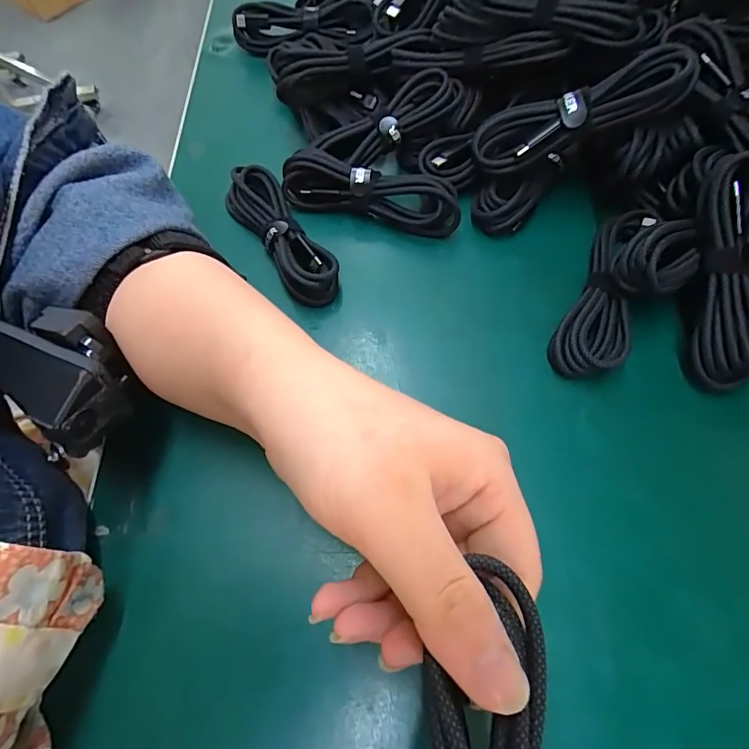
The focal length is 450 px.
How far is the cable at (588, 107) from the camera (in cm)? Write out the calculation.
Edges: (474, 159), (698, 63)
Real size ≈ 13.6 cm
Size in pixels = √((698 − 474)² + (159 − 63)²) = 244 px
Depth = focal length × real size ÷ size in pixels = 450 × 13.6 ÷ 244 = 25.1 cm
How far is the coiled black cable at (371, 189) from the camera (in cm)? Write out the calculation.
Edges: (282, 174), (460, 212)
Real size ≈ 11.7 cm
Size in pixels = √((460 − 282)² + (212 − 174)²) = 182 px
Depth = focal length × real size ÷ size in pixels = 450 × 11.7 ÷ 182 = 28.9 cm
